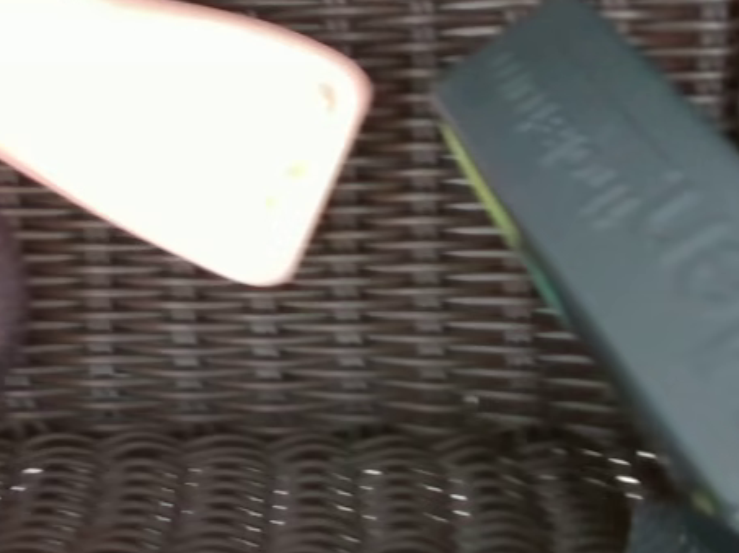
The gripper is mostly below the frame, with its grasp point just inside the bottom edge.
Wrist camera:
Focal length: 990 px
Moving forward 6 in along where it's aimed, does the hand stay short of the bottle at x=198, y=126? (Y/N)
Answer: N
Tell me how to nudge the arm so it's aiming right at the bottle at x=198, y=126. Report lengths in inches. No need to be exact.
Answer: left by 1 in, up by 1 in
